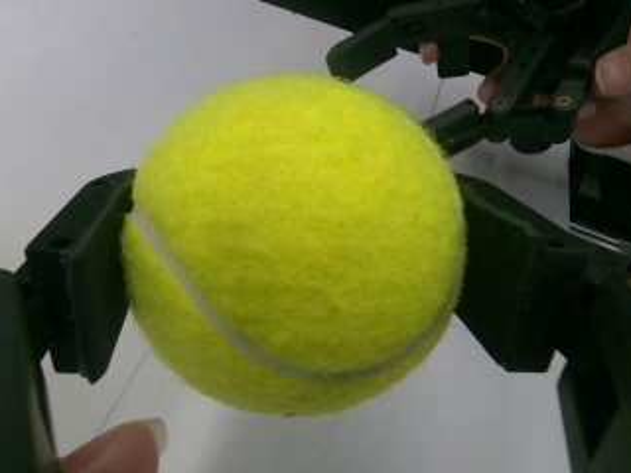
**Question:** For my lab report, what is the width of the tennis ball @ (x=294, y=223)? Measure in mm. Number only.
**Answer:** 68

